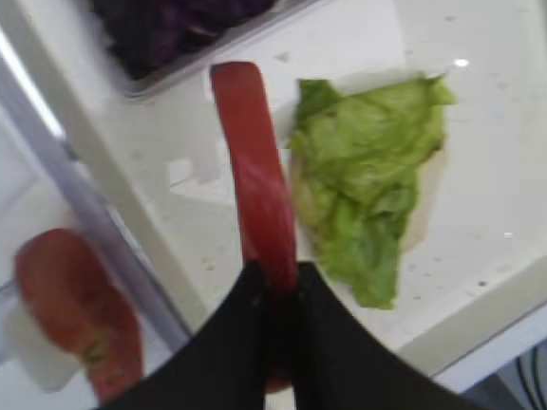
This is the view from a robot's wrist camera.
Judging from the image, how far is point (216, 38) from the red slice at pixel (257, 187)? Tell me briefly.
Approximately 11.0 centimeters.
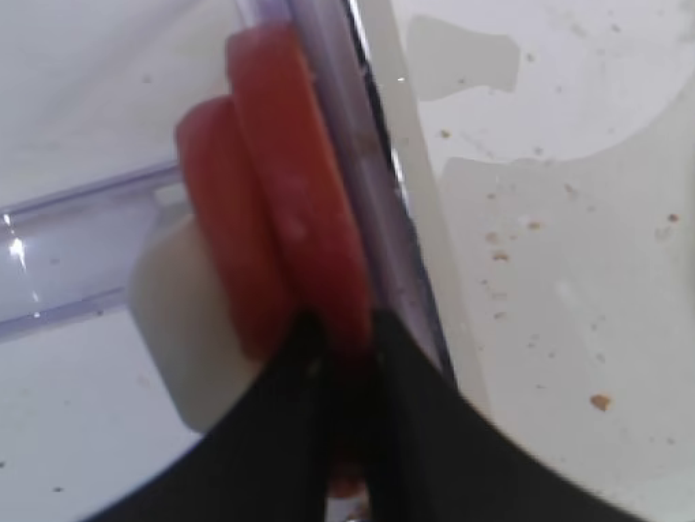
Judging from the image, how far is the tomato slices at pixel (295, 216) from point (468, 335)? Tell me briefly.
Approximately 10.0 centimeters.
